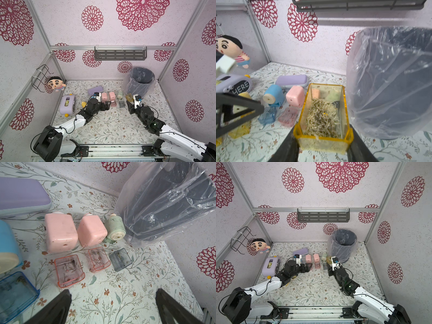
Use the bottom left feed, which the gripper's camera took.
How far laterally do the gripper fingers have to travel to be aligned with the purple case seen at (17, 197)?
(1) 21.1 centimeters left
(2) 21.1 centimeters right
(1) 21.1 centimeters left
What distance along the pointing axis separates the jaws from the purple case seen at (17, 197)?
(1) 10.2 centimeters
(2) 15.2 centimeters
(2) 15.2 centimeters
